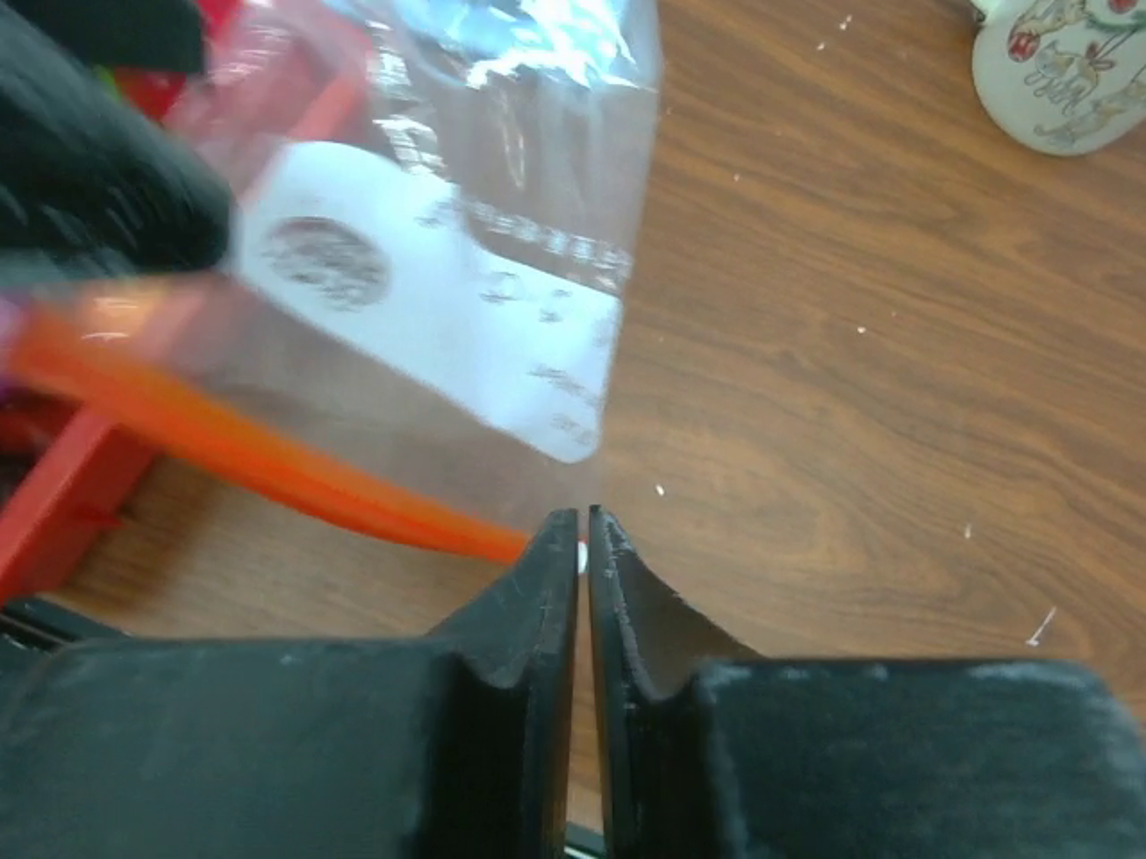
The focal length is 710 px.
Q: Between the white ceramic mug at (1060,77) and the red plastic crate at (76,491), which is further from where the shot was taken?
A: white ceramic mug
